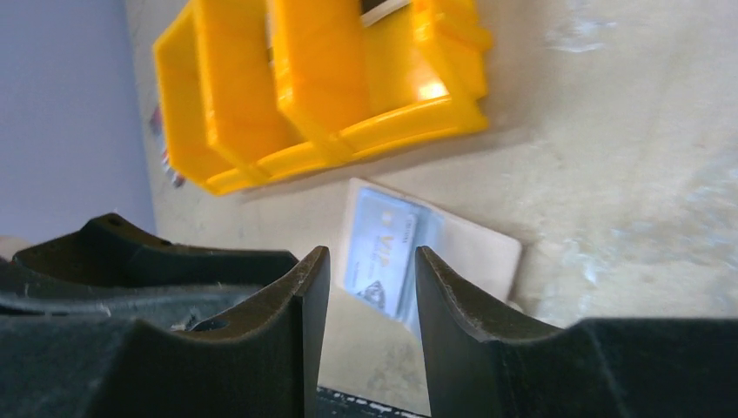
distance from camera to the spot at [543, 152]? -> Somewhere near 22.3cm.
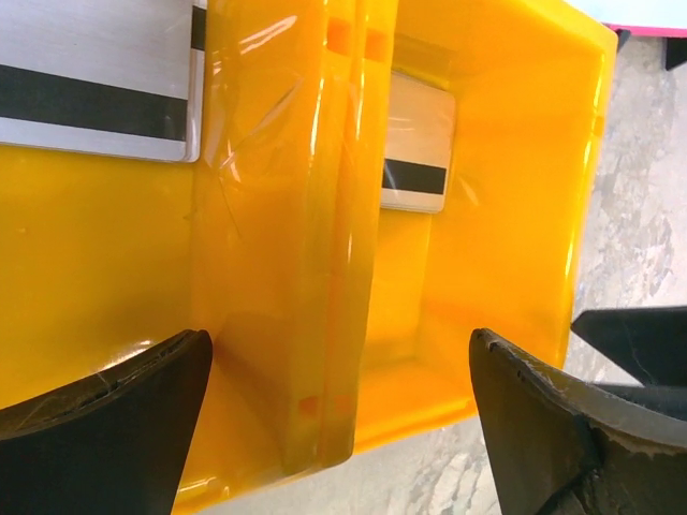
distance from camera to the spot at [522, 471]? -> Somewhere near 9.9cm.
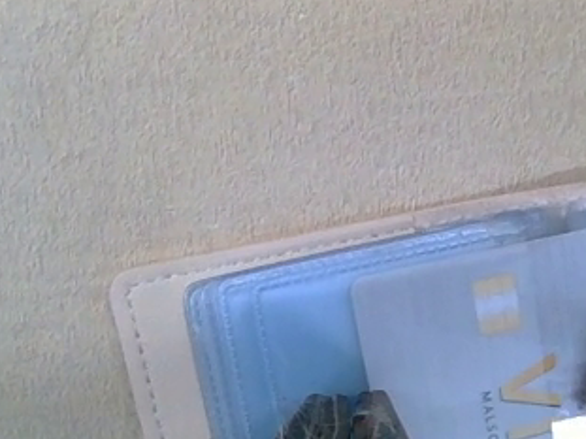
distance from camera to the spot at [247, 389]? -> Somewhere near 15.6cm.
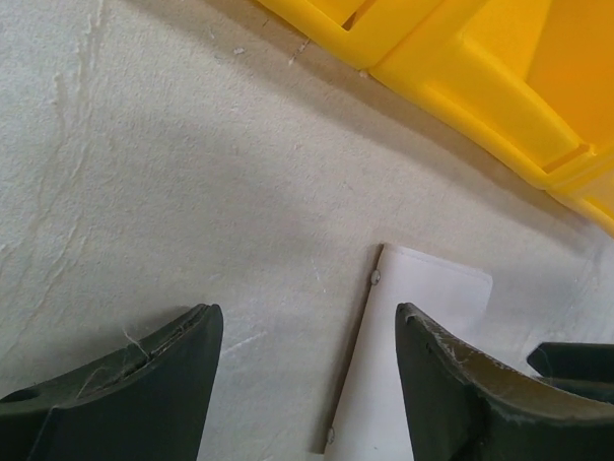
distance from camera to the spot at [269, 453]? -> Somewhere near 18.2cm.
